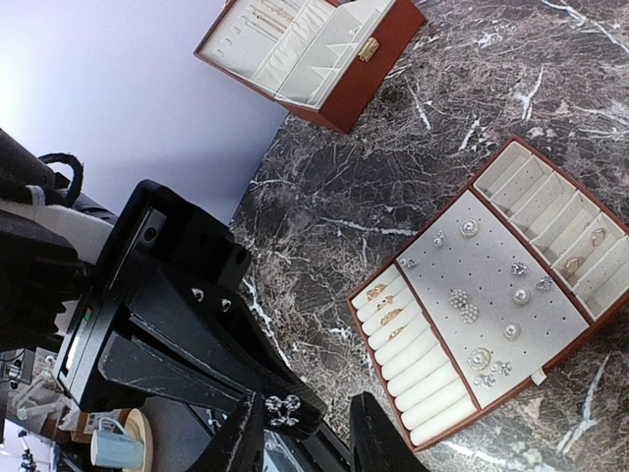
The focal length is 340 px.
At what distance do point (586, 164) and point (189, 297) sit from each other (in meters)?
0.28

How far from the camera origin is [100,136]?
0.52m

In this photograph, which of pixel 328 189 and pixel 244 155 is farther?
pixel 244 155

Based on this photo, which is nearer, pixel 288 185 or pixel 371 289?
pixel 371 289

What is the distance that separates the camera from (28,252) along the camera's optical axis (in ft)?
0.21

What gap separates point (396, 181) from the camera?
1.156ft

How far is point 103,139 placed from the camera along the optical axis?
521mm

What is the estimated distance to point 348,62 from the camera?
410 millimetres

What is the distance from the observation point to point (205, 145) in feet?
2.03

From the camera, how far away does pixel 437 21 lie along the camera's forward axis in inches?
15.47

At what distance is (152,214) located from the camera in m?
0.13

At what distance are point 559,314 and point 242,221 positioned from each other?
52.2cm

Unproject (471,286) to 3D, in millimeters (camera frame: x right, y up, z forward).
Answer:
(121, -36, 223)

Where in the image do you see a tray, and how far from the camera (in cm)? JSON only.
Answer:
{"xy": [551, 319], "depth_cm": 16.8}

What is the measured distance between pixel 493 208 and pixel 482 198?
15 millimetres

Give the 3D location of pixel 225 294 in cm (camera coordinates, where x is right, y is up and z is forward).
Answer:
(-3.5, -2.6, 14.6)

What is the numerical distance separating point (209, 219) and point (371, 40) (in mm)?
385

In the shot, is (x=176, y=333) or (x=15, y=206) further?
(x=176, y=333)
